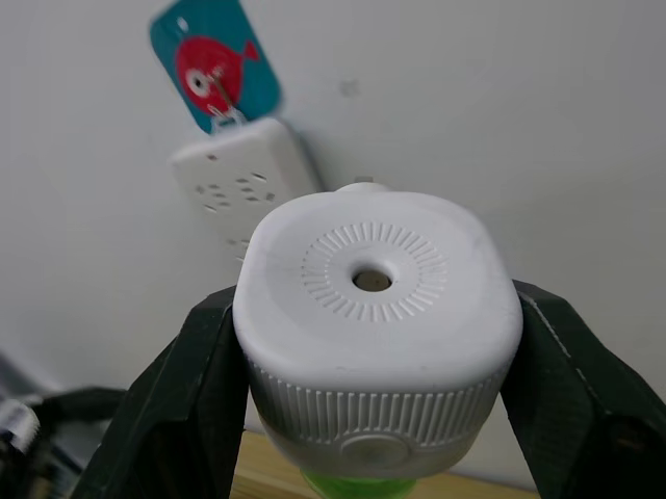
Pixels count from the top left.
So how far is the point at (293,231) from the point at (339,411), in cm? 4.2 centimeters
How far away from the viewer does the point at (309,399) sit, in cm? 6.9 centimeters
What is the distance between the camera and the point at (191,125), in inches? 11.4 inches
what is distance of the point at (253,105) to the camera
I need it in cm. 26.0 centimeters
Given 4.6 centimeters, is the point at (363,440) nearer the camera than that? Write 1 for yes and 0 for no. 0
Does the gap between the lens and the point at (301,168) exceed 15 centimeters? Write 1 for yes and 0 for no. 1
